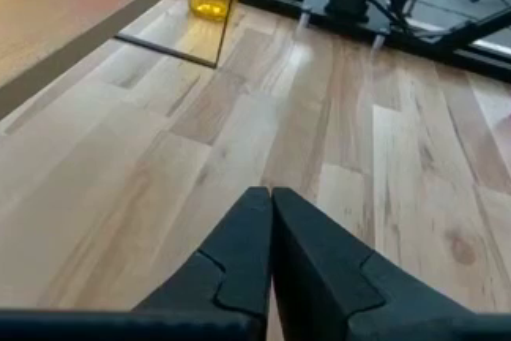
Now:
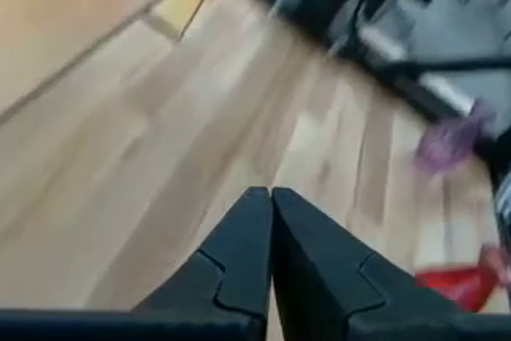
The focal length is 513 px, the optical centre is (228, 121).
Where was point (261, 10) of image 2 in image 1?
[288, 26]
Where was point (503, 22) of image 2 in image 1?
out of view
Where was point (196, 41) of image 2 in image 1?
[233, 65]
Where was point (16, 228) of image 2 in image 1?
[91, 293]
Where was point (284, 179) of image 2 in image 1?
[384, 169]
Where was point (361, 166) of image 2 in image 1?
[463, 141]
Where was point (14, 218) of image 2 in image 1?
[86, 282]
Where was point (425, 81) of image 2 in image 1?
[486, 47]
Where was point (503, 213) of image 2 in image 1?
out of view
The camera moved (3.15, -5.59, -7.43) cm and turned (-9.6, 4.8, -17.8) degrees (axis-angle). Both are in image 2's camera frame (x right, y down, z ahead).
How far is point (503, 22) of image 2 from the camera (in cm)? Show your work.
Match in image 1: out of view, so can't triangulate
Estimated depth ~ 467.2 cm
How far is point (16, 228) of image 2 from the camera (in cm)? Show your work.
Match in image 1: (91, 293)
Lens distortion: small
Without the rotation = (91, 293) rotated by (9.6, -4.8, 17.8) degrees = (17, 151)
Parallax in y = 151 - 228 = -77 px
Pixels from centre = 151 - 121 = 30 px
Depth = (focal length * move down - pixels from centre * move ahead) / parallax = (513 * (-5.59) - 30 * (-7.43)) / (-77) = (-2867.67 - (-222.9)) / (-77) = -2644.77 / (-77) = 34.3 cm
